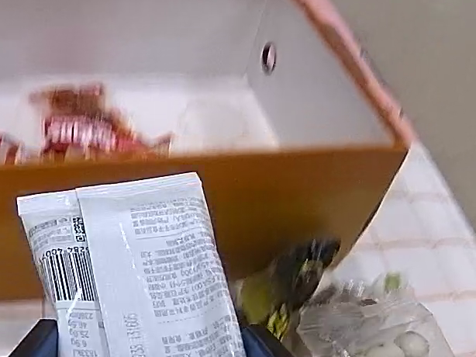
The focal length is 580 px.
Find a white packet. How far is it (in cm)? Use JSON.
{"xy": [170, 319], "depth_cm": 14.4}
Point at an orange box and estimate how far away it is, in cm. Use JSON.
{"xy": [187, 53], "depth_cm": 48.2}
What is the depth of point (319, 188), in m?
0.310
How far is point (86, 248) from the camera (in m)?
0.155
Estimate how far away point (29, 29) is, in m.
0.431
